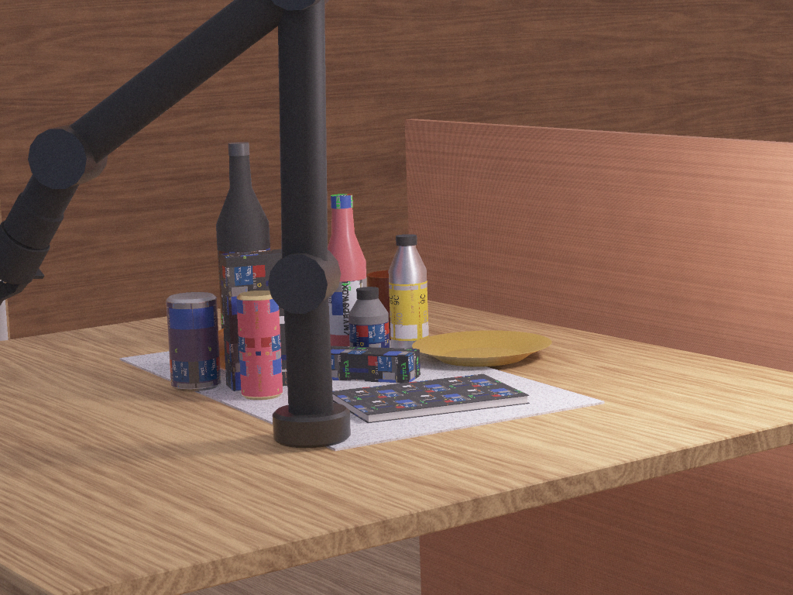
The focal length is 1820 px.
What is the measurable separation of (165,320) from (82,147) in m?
0.941

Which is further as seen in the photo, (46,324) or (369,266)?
(369,266)

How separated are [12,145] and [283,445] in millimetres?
2955

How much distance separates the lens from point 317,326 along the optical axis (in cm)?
206.2

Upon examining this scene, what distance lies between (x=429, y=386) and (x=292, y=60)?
507mm

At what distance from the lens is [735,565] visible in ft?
8.764

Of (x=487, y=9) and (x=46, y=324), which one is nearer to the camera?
(x=46, y=324)

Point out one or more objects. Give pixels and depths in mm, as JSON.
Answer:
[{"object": "bottle", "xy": [369, 320], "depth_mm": 2446}]

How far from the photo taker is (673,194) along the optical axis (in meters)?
2.680

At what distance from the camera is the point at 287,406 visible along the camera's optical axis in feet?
6.965

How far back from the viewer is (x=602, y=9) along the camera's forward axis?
5.973 metres

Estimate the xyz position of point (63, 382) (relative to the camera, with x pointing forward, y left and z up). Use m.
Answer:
(2.486, 0.453, -0.116)

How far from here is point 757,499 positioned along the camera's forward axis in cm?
261.7

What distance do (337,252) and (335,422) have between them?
485 millimetres

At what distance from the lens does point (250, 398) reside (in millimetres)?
2322

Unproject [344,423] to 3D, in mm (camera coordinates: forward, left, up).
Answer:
(2081, 60, -144)

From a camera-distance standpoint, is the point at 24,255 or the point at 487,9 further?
the point at 487,9

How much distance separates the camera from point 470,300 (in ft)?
10.238
